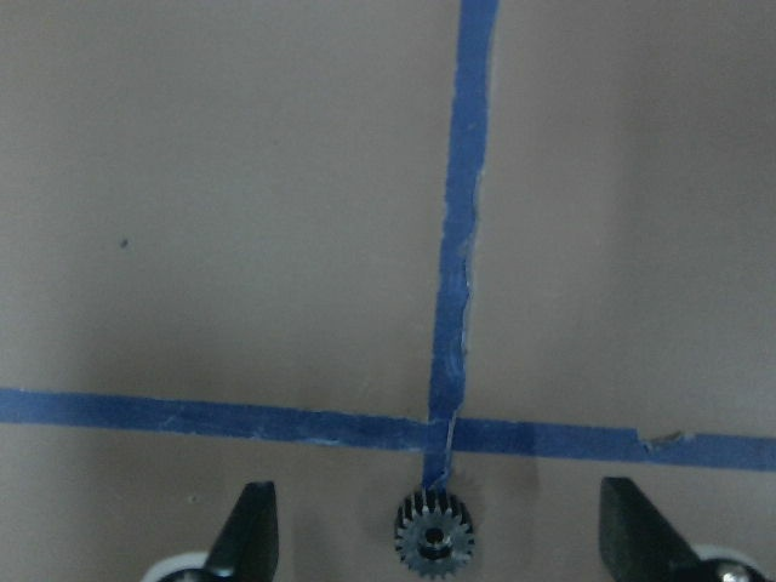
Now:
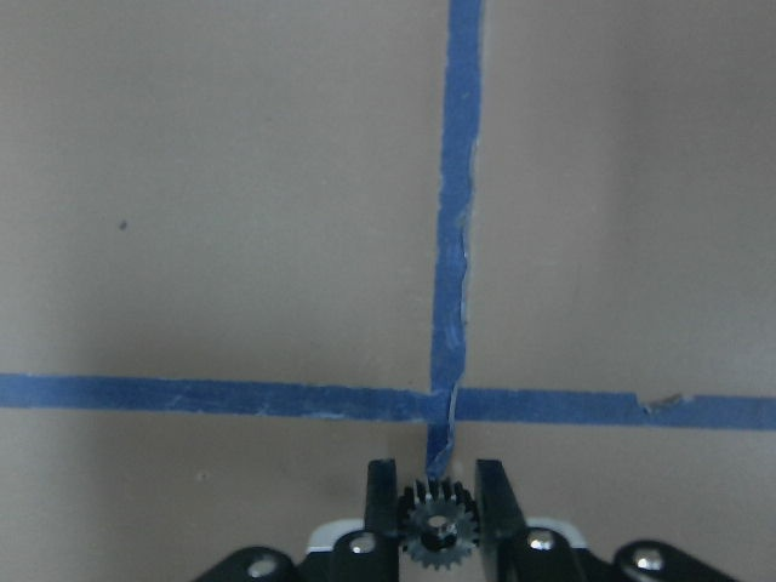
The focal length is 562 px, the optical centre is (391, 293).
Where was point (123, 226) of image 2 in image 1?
[124, 244]
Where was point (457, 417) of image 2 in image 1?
[454, 448]
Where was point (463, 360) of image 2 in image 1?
[462, 390]
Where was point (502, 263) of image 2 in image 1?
[504, 293]
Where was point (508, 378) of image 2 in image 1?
[507, 410]
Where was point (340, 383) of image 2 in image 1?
[336, 409]
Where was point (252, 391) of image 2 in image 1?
[247, 414]
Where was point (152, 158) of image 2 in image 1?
[157, 176]
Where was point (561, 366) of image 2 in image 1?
[561, 400]
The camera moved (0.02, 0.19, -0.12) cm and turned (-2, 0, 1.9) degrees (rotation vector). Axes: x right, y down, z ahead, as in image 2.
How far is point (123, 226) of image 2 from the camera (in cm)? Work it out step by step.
Match in image 1: (124, 244)
Lens distortion: small
With the camera's turn undone = (124, 244) rotated by (2, 0, -1.9) degrees = (121, 233)
Shift in y = 233 - 226 = 7 px, too small to triangulate
Depth ≈ 15.7 cm
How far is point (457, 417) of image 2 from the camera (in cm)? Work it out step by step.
Match in image 1: (454, 448)
Lens distortion: small
With the camera's turn undone = (454, 448) rotated by (2, 0, -1.9) degrees = (458, 425)
Shift in y = 425 - 417 = 8 px, too small to triangulate
Depth ≈ 16.3 cm
